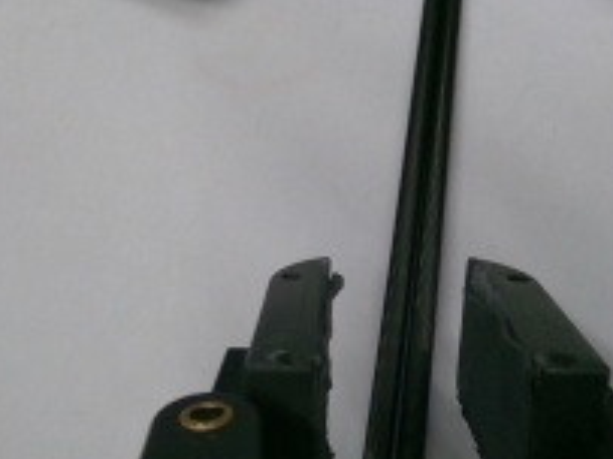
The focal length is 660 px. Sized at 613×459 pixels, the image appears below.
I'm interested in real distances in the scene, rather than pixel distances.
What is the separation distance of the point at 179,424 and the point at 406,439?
6.5 centimetres

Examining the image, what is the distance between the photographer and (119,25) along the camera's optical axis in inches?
7.06

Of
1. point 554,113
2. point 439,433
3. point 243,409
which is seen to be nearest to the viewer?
point 243,409

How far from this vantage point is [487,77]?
0.505 feet

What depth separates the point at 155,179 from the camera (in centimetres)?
15.6

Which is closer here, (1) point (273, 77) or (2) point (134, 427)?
(2) point (134, 427)

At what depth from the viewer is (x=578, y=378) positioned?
0.068 m

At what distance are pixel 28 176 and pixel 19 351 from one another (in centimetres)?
4.4

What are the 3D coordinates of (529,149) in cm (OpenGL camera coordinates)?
(4.9, 1.8, -14.4)

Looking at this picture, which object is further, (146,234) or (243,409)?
(146,234)

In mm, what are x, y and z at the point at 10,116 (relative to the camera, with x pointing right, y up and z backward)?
(-75, 29, -171)

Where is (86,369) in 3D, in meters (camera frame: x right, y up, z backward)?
(-0.046, -0.029, -0.137)

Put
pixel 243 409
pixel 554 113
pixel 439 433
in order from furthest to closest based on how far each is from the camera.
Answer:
1. pixel 554 113
2. pixel 439 433
3. pixel 243 409

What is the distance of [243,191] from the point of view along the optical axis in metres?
0.150

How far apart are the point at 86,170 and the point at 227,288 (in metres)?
0.049

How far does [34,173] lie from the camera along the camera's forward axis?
0.162 m

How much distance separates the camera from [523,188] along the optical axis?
140 millimetres

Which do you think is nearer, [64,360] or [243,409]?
[243,409]

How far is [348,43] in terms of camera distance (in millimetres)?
165

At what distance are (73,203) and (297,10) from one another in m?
0.074

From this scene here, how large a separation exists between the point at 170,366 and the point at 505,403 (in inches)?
3.08

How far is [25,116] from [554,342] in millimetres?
145

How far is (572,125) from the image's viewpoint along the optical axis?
145 mm
